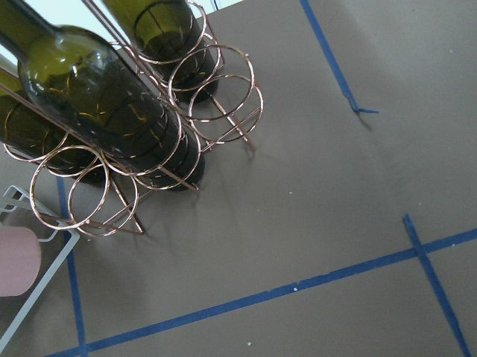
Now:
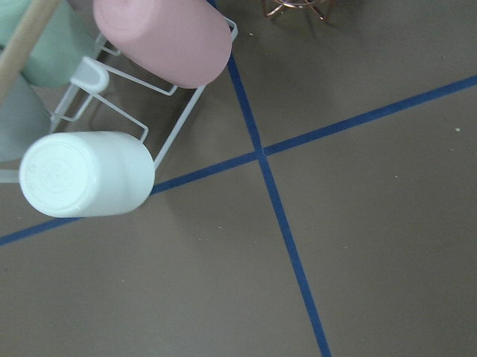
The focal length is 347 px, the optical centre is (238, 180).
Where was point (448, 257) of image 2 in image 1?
out of view
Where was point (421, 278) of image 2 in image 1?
out of view
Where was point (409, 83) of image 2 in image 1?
[209, 293]
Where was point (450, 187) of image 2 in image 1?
out of view
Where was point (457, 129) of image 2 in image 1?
[249, 344]
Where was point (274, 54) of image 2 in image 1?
[105, 258]
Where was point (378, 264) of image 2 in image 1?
out of view
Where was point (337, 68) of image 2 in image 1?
[152, 275]
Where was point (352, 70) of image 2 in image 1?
[163, 277]
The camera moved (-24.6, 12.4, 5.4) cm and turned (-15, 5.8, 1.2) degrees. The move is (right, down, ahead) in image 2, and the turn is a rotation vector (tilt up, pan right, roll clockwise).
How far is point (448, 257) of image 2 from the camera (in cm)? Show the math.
Same point in image 1: out of view, so can't triangulate
Depth by eye ≈ 35.4 cm
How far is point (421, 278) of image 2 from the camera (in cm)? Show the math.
Same point in image 1: out of view, so can't triangulate
Depth by eye ≈ 35.7 cm
